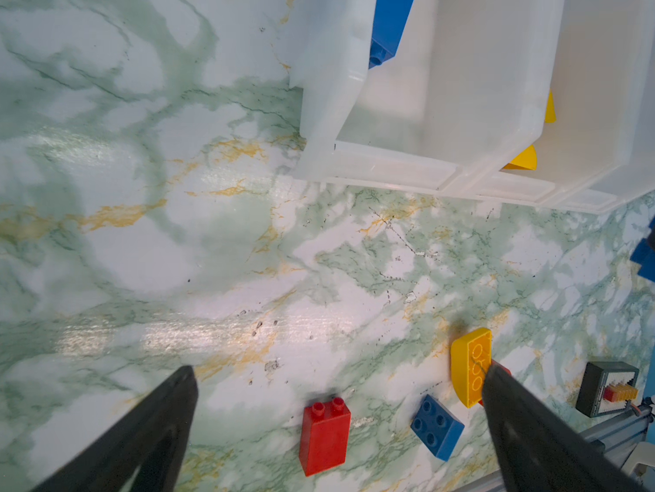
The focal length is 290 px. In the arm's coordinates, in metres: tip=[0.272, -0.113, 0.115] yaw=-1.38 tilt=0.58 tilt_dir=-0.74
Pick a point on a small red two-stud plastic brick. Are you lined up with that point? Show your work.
Small red two-stud plastic brick: pixel (327, 419)
Where the gripper would land: (256, 277)
Offset right in the picture: about 0.042 m
Offset up in the picture: about -0.102 m
Picture right, in the arm's axes = (cos(yaw), sin(yaw)) = (cos(-1.38), sin(-1.38)) = (0.190, -0.982)
Picture up, in the arm's axes = (-sin(yaw), cos(yaw)) = (0.982, 0.190)
Move = offset right * picture right + offset up * picture up = 0.042 * (0.190, -0.982) + (-0.102) * (0.982, 0.190) = (-0.092, -0.061) m
New position = tip + move = (0.272, -0.113) + (-0.092, -0.061) = (0.180, -0.174) m
Distance to move = sqrt((-0.092)^2 + (-0.061)^2) = 0.110 m
Lined up (within 0.02 m)? 0.110 >= 0.02, so no
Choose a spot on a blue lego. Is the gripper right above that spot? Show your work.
Blue lego: pixel (437, 426)
Where the gripper would land: (256, 277)
Offset right in the picture: about 0.142 m
Offset up in the picture: about -0.139 m
Picture right, in the arm's axes = (cos(yaw), sin(yaw)) = (cos(-1.38), sin(-1.38)) = (0.190, -0.982)
Picture up, in the arm's axes = (-sin(yaw), cos(yaw)) = (0.982, 0.190)
Move = offset right * picture right + offset up * picture up = 0.142 * (0.190, -0.982) + (-0.139) * (0.982, 0.190) = (-0.110, -0.166) m
New position = tip + move = (0.272, -0.113) + (-0.110, -0.166) = (0.162, -0.279) m
Distance to move = sqrt((-0.110)^2 + (-0.166)^2) = 0.199 m
Lined up (within 0.02 m)? 0.199 >= 0.02, so no
